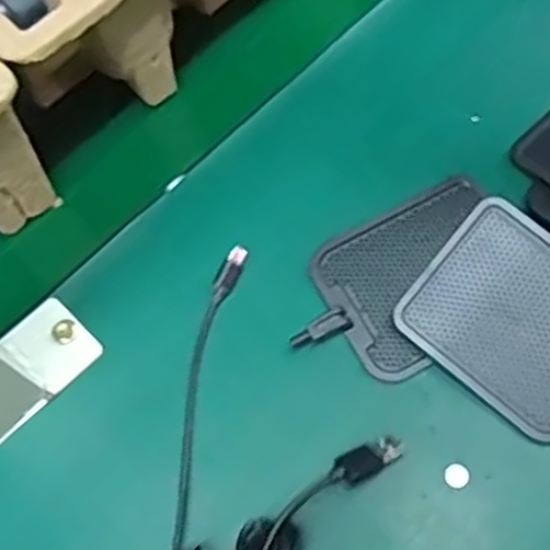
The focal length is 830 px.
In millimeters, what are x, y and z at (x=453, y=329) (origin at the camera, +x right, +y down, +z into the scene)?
(84, 26, 386)

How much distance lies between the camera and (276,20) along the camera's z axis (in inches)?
19.79

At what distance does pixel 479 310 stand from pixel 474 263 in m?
0.022

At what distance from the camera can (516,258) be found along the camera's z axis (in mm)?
383

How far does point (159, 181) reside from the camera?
0.501 meters

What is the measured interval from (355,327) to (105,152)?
0.608 feet

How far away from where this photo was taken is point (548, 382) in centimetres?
37.4

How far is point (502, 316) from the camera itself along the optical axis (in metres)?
0.382

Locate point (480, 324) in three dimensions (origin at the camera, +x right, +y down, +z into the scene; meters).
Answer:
(0.097, 0.024, 0.384)

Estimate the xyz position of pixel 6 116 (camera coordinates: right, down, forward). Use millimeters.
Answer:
(-116, -69, 376)

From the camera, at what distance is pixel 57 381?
0.399 metres

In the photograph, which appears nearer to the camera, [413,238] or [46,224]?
[413,238]

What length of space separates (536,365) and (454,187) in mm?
103

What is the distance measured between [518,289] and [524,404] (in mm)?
54

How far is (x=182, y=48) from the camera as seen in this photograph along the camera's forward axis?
48.9cm

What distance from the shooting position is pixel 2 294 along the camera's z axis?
45.4 centimetres

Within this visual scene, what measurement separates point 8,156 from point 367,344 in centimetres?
18.8

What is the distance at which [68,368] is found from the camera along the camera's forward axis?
1.323 feet

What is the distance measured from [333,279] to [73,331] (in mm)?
127
